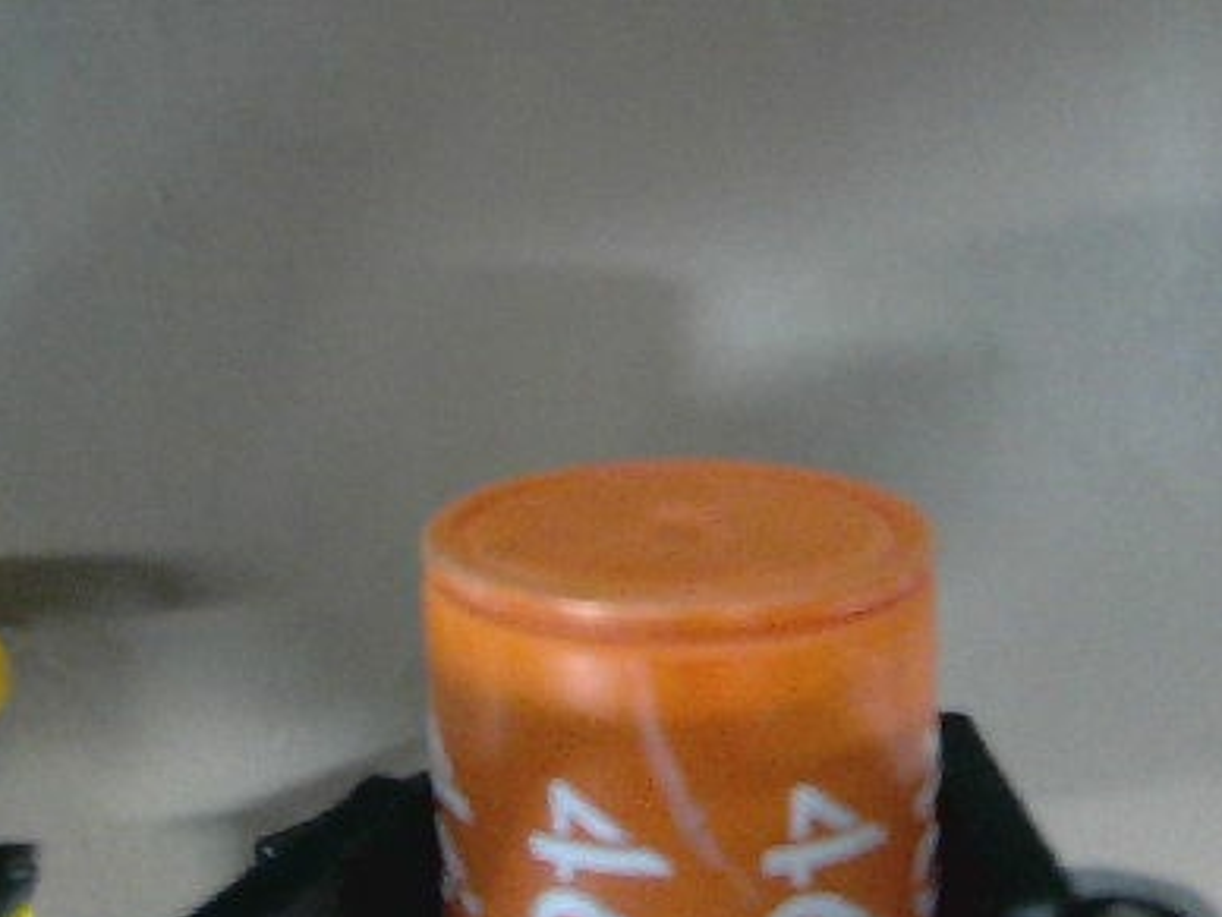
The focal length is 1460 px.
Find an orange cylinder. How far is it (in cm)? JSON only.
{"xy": [681, 650], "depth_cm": 12.4}
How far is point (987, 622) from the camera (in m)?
0.215
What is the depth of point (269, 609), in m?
0.208
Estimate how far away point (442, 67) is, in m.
0.199
